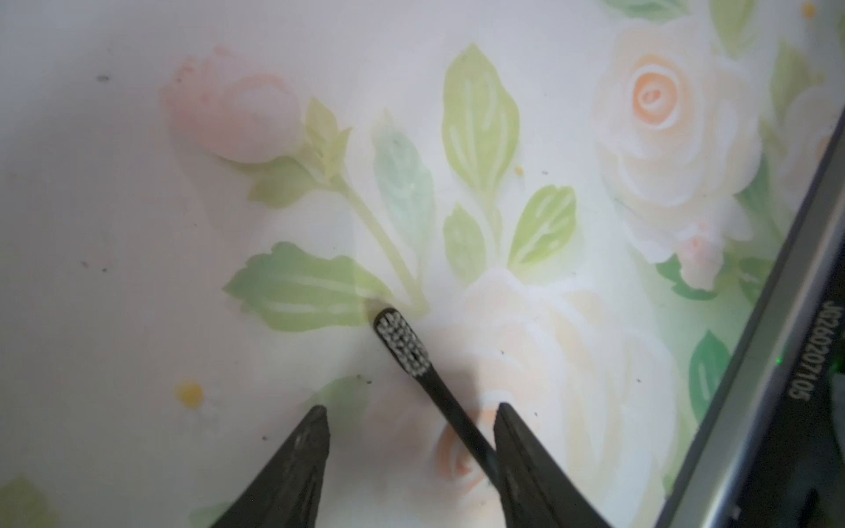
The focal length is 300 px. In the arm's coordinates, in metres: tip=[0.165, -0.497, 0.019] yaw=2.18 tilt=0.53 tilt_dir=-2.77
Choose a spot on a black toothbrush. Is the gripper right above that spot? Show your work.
Black toothbrush: pixel (391, 327)
Spot straight below the gripper: (410, 410)
Error right in the picture ≈ -0.006 m
Error up in the picture ≈ 0.028 m
Picture right, in the arm's axes = (cos(yaw), sin(yaw)) = (cos(2.18), sin(2.18)) = (-0.572, 0.820)
Picture up, in the arm's axes = (-sin(yaw), cos(yaw)) = (-0.820, -0.572)
Move = error right * picture right + error up * picture up = -0.006 * (-0.572, 0.820) + 0.028 * (-0.820, -0.572) = (-0.020, -0.021) m
Target = tip + move = (0.165, -0.497) + (-0.020, -0.021) = (0.145, -0.518) m
Length of the move = sqrt((-0.020)^2 + (-0.021)^2) = 0.029 m
Lined up (within 0.02 m)? 0.029 >= 0.02, so no
